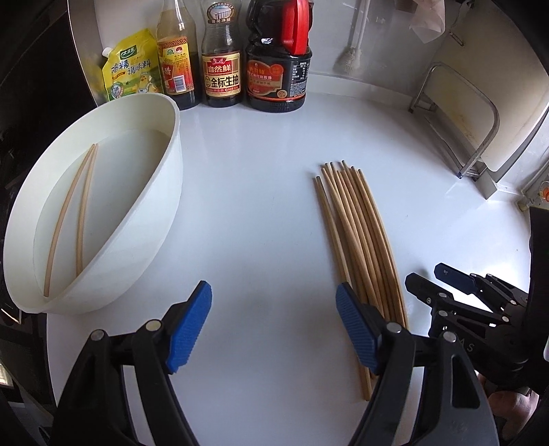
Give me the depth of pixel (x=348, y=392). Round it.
Around 0.13m.
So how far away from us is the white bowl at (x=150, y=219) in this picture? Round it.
Around 0.13m.
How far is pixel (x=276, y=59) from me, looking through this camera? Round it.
Around 0.22m.
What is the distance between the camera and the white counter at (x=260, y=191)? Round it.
Around 0.22m.
